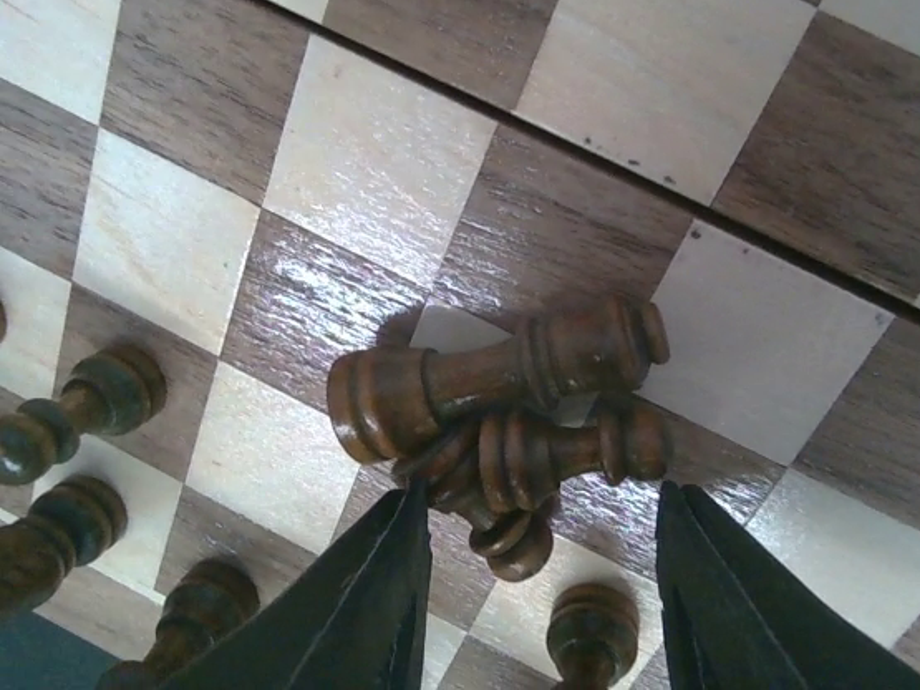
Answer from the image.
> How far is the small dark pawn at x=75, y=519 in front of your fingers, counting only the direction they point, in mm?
17 mm
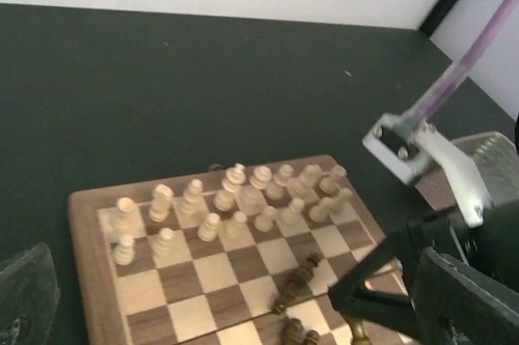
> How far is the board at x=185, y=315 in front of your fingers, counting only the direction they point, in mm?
142 mm
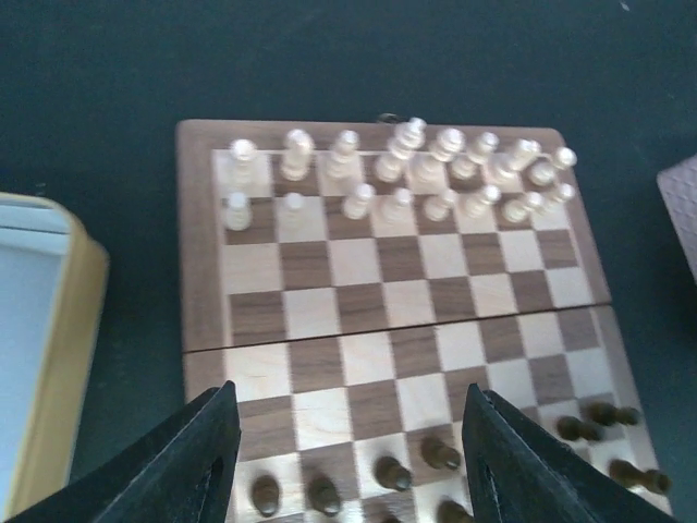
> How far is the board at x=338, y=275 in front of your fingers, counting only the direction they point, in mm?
159 mm
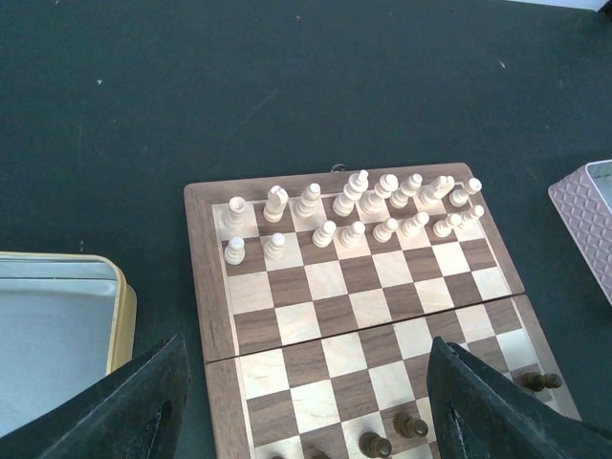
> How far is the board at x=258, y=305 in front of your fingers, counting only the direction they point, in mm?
157 mm
